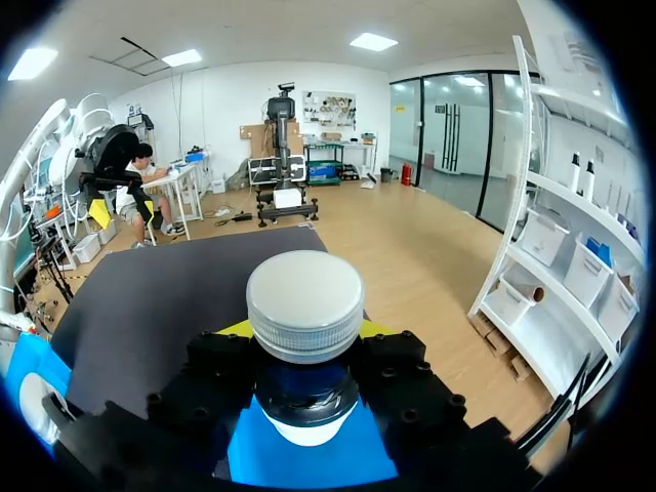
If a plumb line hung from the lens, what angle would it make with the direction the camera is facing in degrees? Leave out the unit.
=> 59
